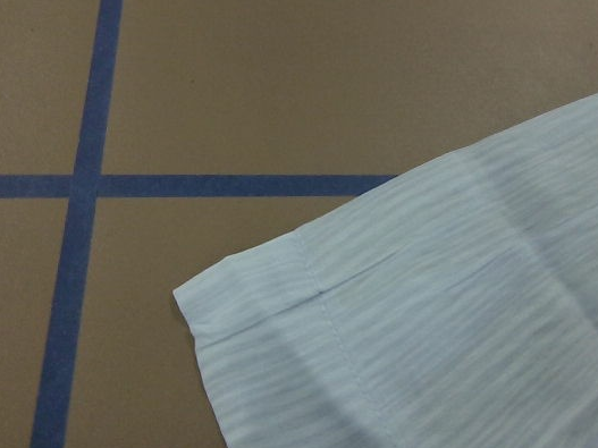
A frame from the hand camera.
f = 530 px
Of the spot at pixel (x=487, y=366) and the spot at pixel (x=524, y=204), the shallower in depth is the spot at pixel (x=487, y=366).
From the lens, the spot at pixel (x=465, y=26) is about 0.258 meters away.
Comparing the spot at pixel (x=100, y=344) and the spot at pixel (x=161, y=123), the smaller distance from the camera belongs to the spot at pixel (x=100, y=344).
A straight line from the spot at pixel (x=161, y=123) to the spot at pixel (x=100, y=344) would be 0.091 meters long.
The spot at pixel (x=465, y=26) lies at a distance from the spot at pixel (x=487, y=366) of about 0.167 meters.
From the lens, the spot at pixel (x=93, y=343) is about 0.181 meters away.
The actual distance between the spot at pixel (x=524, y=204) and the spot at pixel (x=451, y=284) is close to 0.051 meters.
